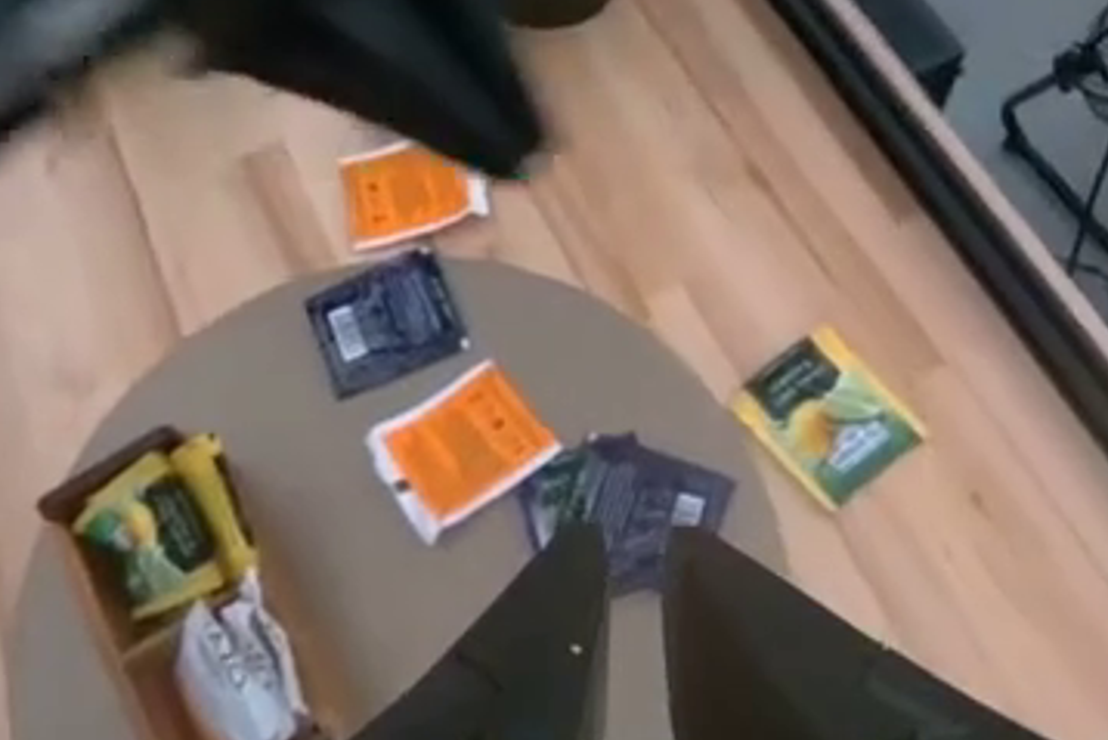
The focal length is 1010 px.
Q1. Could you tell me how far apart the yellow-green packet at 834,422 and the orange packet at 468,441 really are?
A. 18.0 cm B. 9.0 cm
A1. A

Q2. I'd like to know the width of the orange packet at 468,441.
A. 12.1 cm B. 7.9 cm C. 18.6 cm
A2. B

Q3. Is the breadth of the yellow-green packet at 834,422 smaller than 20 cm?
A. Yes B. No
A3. A

